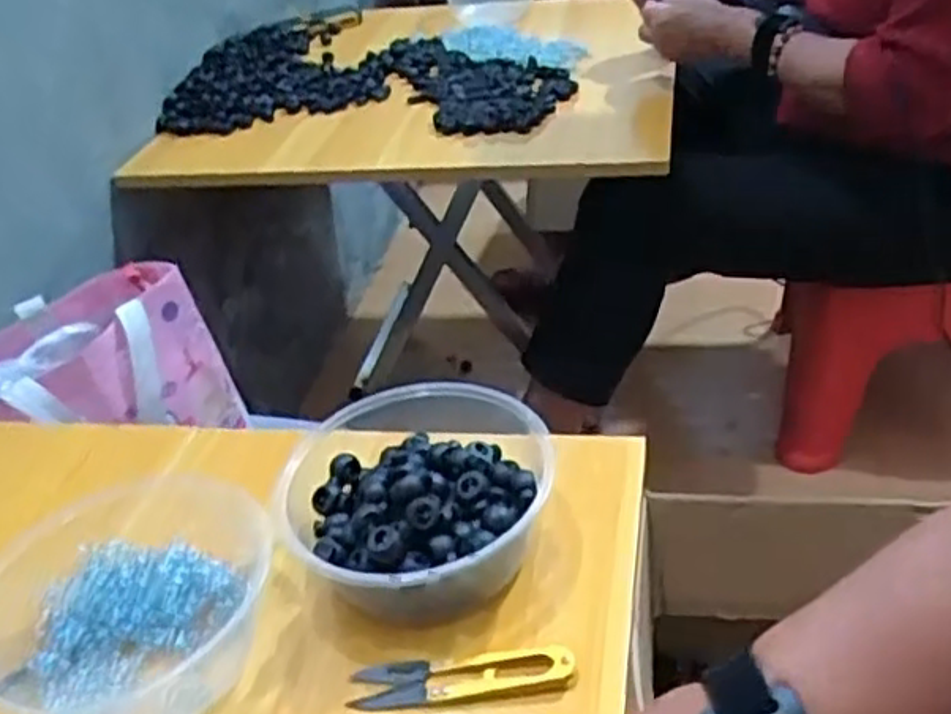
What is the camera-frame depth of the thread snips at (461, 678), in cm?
45.0
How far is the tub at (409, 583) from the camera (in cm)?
51.0
